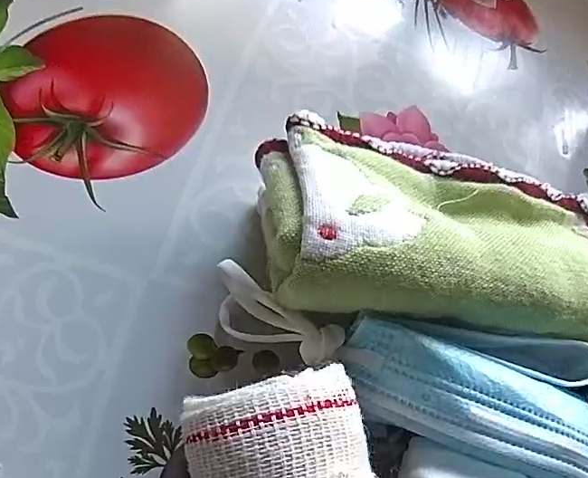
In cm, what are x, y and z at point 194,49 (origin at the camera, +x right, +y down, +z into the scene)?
(-3.4, -6.8, 18.5)

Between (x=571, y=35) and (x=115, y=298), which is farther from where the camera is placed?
(x=571, y=35)

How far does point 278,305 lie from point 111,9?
0.419 feet

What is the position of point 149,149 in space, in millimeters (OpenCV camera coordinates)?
(-43, -29, 166)

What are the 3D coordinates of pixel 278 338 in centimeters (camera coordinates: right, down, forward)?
(-0.4, 2.5, 13.9)

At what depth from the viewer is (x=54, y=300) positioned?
0.141 m

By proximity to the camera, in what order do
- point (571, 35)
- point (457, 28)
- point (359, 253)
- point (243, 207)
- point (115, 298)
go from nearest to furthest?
point (359, 253), point (115, 298), point (243, 207), point (457, 28), point (571, 35)

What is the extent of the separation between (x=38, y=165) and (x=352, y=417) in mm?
116

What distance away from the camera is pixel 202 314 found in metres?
0.152

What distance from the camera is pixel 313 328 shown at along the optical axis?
0.434 ft

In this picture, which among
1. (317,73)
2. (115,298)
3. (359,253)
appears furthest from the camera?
(317,73)

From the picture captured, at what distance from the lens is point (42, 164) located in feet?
0.506

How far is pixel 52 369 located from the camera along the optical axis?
0.441ft

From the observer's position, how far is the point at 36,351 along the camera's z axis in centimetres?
13.5

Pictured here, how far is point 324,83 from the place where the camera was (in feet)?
0.643

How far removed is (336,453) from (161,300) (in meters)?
0.070

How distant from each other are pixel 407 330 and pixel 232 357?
0.050 m

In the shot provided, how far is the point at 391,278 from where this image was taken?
123mm

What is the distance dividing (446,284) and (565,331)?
0.047 meters

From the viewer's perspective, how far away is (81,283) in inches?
5.72

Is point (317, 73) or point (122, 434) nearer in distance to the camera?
point (122, 434)

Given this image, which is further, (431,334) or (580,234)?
(580,234)

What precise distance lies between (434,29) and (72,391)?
0.658 feet
